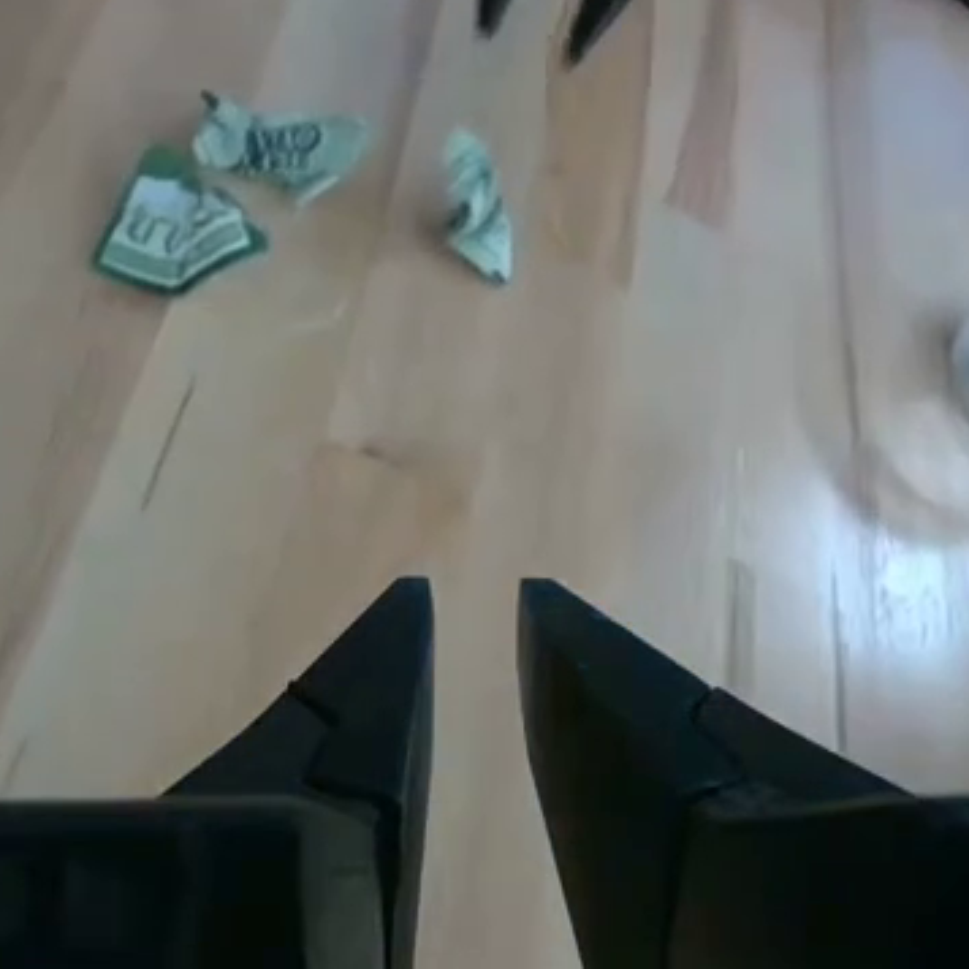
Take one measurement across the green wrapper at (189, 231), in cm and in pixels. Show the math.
True size ≈ 2.8 cm
Edge pixels: (160, 291), (211, 189)
Size in the image = √((211 − 160)² + (291 − 189)²) = 114 px
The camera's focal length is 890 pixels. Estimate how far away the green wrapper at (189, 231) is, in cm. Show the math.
Distance from the camera = focal length × true size ÷ size in the image = 890 × 2.8 ÷ 114 = 21.9 cm
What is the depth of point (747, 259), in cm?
32.5
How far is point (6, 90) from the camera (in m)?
0.21
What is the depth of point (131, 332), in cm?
20.8
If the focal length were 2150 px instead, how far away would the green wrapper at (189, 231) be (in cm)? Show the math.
Distance from the camera = focal length × true size ÷ size in the image = 2150 × 2.8 ÷ 114 = 52.8 cm
